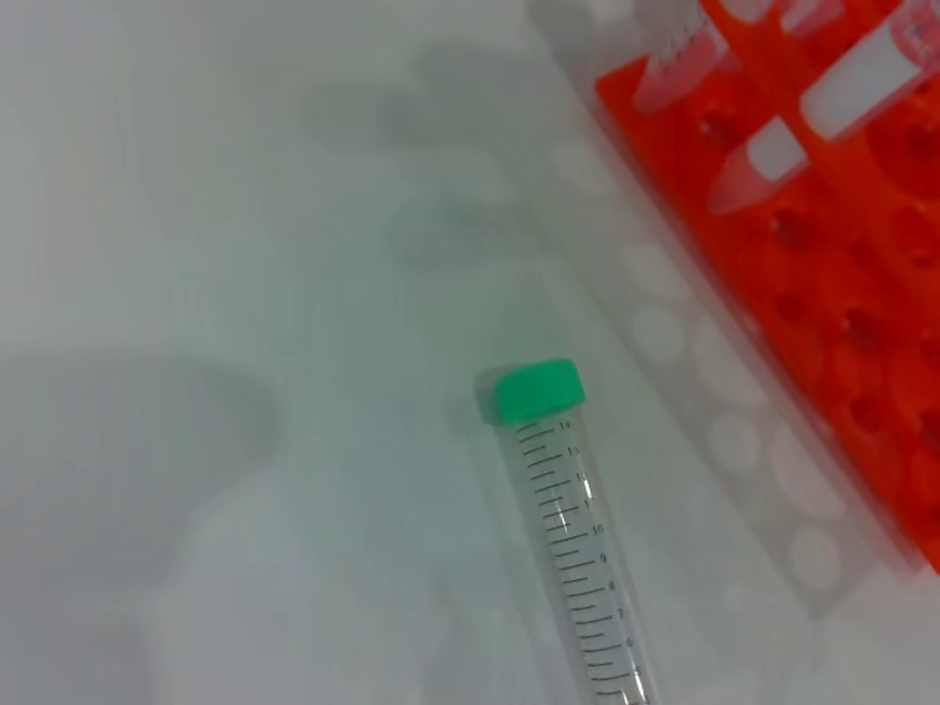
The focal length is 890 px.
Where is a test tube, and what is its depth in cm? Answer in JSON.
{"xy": [539, 397], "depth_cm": 20.9}
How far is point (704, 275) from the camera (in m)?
0.258
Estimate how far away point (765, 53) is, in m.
0.217
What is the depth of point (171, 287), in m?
0.204
